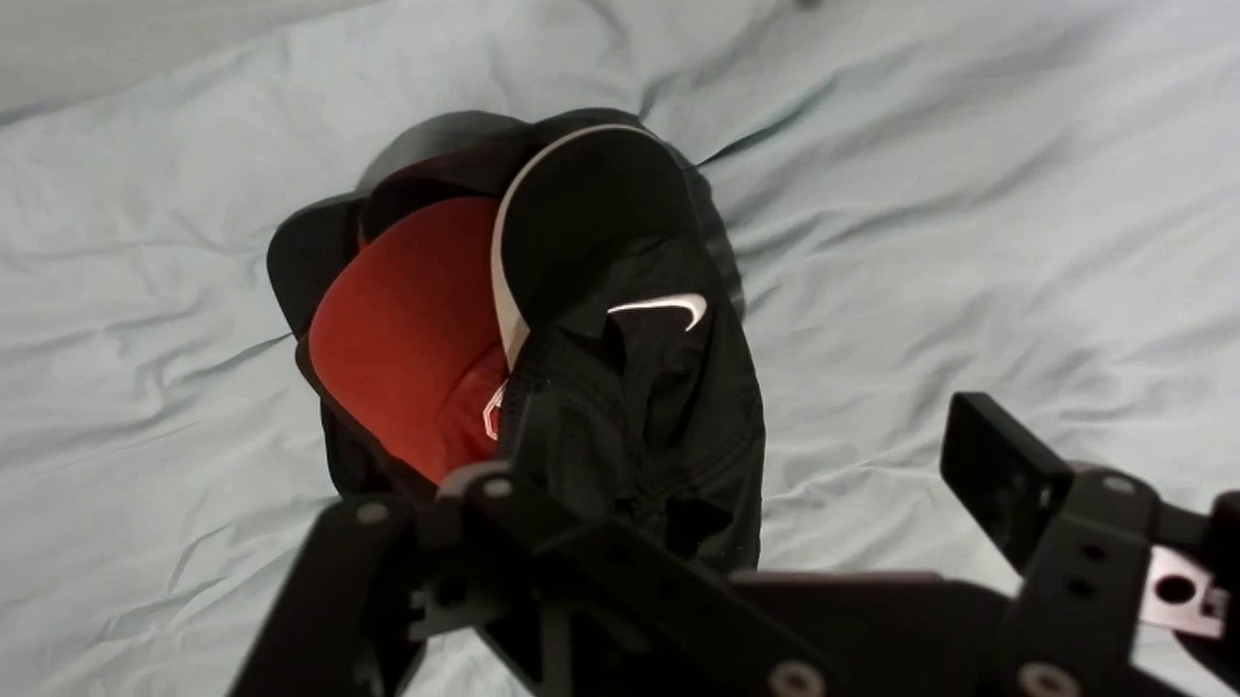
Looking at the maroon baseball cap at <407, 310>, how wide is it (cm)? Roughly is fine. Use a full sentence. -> From the image, the width of the maroon baseball cap at <407, 310> is estimated at 9 centimeters.
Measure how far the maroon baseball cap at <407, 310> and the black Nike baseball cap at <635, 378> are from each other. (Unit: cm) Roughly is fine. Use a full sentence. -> Going straight from the maroon baseball cap at <407, 310> to the black Nike baseball cap at <635, 378> covers 11 centimeters.
